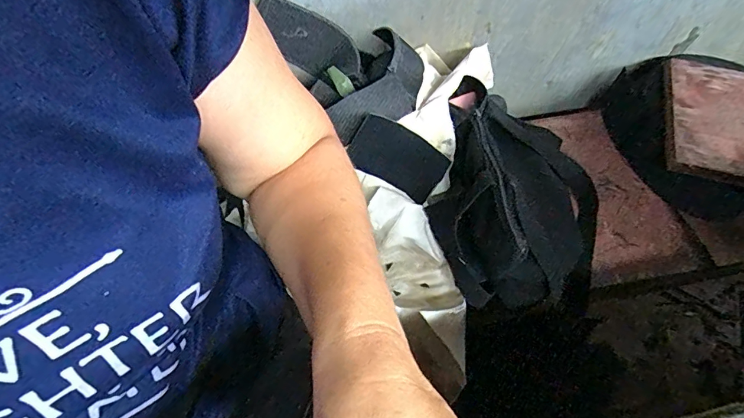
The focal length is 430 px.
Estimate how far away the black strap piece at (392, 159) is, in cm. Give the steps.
Endpoints: (355, 132), (440, 181)
Actual size ≈ 11.3 cm
Size in pixels = √((440 - 355)² + (181 - 132)²) = 98 px
Distance from the camera = focal length × actual size / size in pixels = 430 × 11.3 / 98 = 49.6 cm
